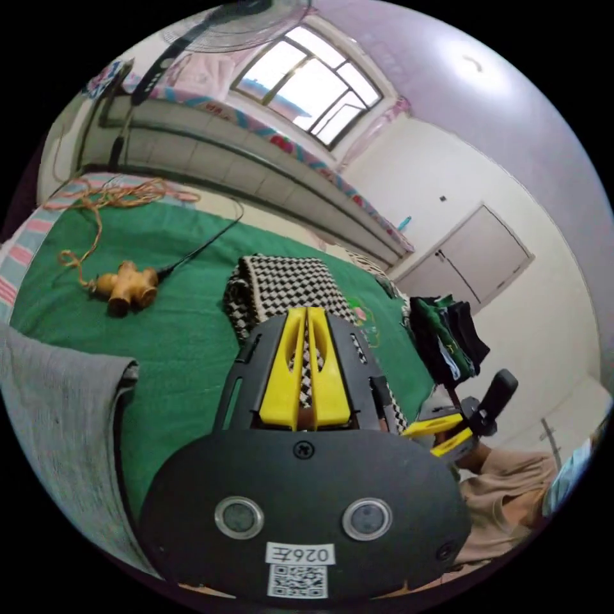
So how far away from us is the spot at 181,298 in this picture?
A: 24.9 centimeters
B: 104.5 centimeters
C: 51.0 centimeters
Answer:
A
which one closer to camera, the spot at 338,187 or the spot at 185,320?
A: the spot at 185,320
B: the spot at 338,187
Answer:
A
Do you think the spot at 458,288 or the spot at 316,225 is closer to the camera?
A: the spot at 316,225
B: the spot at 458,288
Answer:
A
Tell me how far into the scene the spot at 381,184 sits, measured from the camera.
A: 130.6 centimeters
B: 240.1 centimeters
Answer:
B
